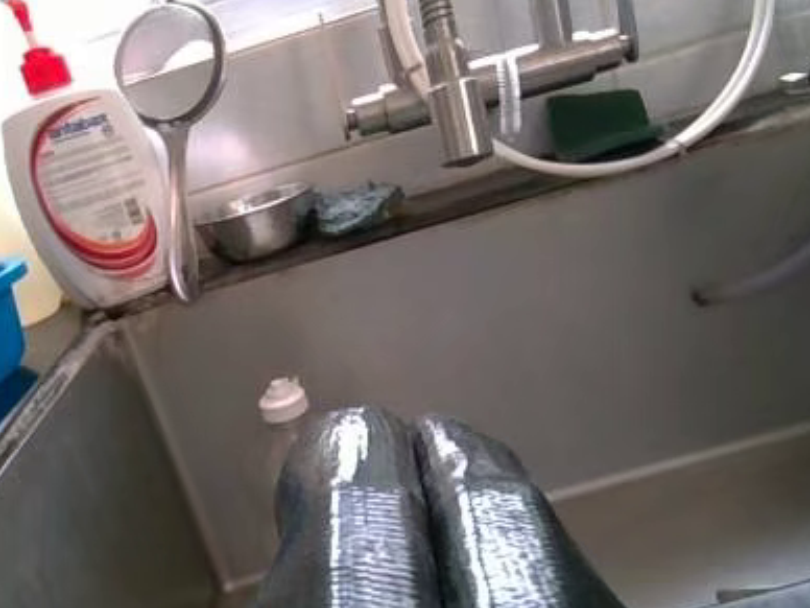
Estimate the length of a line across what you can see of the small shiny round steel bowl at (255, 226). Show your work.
Actual size ≈ 7.5 cm
Opposite edges: (207, 243), (314, 207)
Apparent size = sqrt((314 - 207)^2 + (243 - 207)^2) = 113 px
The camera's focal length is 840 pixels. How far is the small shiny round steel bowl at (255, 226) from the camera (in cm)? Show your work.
Depth = focal length * actual size / apparent size = 840 * 7.5 / 113 = 55.8 cm
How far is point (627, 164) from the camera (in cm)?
51.9
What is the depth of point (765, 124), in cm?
53.1
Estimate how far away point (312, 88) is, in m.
0.581
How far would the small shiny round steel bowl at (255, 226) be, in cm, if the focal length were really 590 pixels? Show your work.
Depth = focal length * actual size / apparent size = 590 * 7.5 / 113 = 39.2 cm
